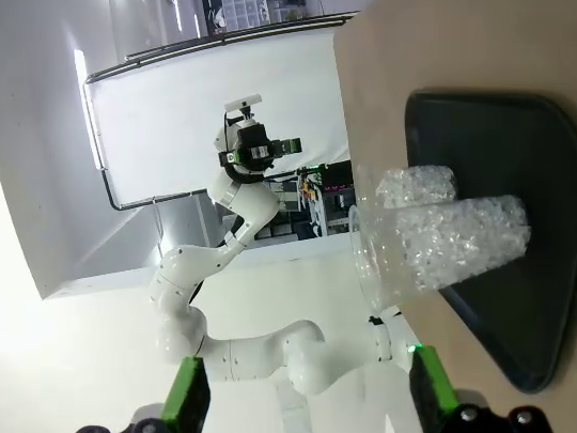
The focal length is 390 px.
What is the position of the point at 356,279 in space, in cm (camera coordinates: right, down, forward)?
(34.4, 31.6, 188.7)

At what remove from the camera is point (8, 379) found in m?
2.031

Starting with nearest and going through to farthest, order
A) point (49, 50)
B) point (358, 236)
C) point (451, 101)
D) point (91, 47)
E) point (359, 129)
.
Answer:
point (358, 236), point (451, 101), point (359, 129), point (49, 50), point (91, 47)

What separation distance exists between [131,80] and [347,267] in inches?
70.07

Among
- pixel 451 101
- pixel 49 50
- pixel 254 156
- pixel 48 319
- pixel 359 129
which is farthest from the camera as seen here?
pixel 49 50

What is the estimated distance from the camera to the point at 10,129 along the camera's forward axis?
78.14 inches

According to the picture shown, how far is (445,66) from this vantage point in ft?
1.254

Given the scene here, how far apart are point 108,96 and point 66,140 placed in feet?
2.377

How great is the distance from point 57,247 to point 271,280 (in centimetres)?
160.9

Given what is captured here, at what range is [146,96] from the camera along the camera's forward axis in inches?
88.87

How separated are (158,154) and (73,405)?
71.60 inches

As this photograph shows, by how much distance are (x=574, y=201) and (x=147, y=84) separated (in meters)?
2.451

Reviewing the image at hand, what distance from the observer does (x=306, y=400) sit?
223.3 cm

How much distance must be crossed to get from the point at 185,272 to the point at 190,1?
680.4cm

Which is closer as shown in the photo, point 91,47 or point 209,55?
point 209,55

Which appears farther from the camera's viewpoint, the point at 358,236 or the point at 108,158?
the point at 108,158

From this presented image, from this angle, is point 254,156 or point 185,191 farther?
point 185,191

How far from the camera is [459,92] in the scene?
343 millimetres

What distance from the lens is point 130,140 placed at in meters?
2.311

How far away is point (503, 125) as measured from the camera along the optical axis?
298 mm

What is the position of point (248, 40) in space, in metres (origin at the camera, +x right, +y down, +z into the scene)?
(-0.242, -1.097, 2.189)

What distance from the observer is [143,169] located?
7.719ft

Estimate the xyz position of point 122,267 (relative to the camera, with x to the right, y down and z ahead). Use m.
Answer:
(-1.516, 0.454, 3.231)
